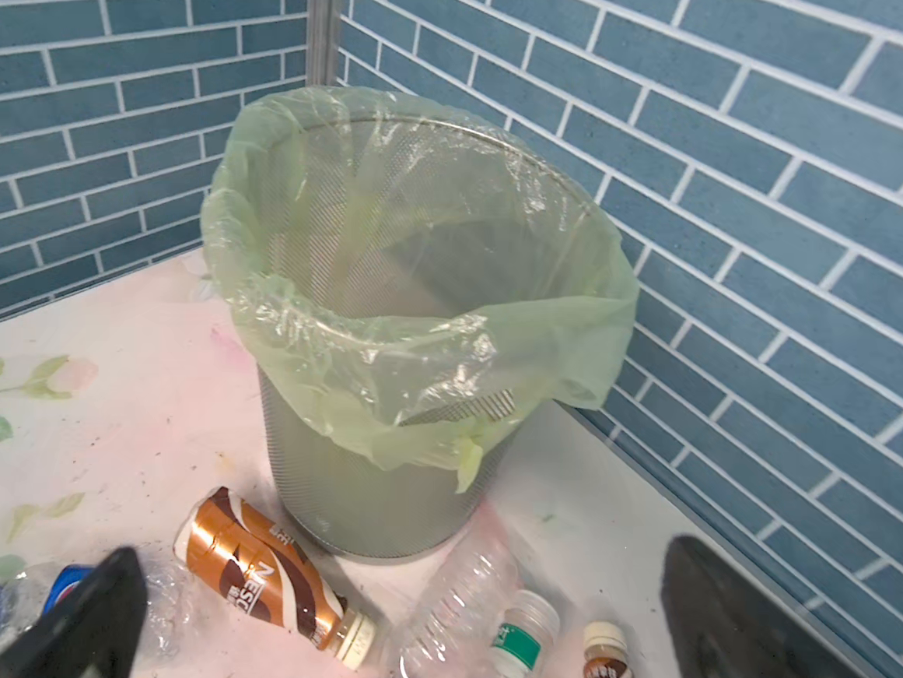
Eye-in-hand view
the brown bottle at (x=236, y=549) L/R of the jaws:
left
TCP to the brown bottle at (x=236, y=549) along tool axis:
21 cm
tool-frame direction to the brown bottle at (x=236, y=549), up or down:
down
